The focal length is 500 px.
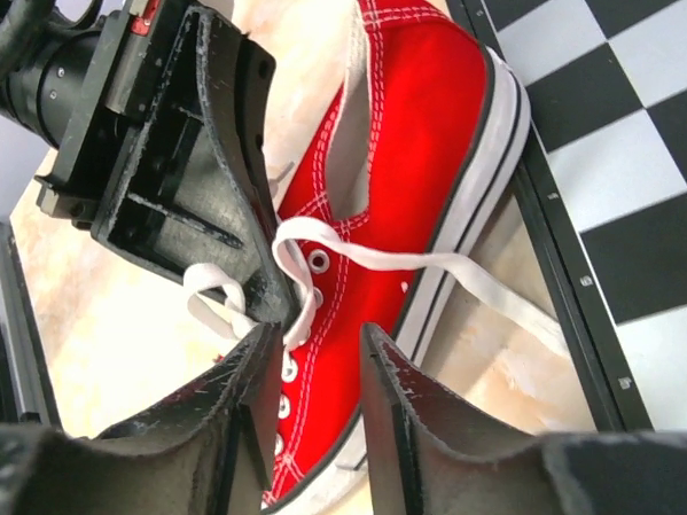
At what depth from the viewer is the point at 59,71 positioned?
0.19 metres

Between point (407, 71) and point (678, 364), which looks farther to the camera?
point (407, 71)

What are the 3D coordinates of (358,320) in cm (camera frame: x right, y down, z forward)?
(0.6, 2.4, 19.2)

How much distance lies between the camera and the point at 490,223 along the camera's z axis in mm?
223

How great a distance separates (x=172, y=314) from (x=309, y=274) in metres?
0.18

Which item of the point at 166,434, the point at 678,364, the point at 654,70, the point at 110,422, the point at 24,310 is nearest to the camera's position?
the point at 166,434

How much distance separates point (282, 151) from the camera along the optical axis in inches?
12.91

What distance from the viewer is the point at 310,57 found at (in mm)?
343

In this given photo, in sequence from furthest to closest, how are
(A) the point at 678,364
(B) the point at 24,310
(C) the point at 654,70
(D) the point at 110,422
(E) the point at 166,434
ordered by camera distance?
1. (B) the point at 24,310
2. (D) the point at 110,422
3. (C) the point at 654,70
4. (A) the point at 678,364
5. (E) the point at 166,434

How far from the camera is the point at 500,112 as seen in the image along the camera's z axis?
185 mm

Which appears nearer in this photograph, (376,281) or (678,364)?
(678,364)

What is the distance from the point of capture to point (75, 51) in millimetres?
191

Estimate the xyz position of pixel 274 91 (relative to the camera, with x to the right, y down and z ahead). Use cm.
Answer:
(-4.9, -11.9, 35.5)

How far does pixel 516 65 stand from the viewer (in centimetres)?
21.7

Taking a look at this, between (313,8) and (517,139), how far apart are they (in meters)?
0.23

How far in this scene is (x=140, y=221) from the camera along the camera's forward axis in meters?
0.20

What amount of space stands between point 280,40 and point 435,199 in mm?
247

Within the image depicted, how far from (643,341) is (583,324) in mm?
18

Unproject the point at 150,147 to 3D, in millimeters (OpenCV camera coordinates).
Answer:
(-74, -42, 189)

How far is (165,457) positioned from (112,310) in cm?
39.2

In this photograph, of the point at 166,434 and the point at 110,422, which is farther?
the point at 110,422

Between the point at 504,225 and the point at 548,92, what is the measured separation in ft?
0.19

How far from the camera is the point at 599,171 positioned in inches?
7.14
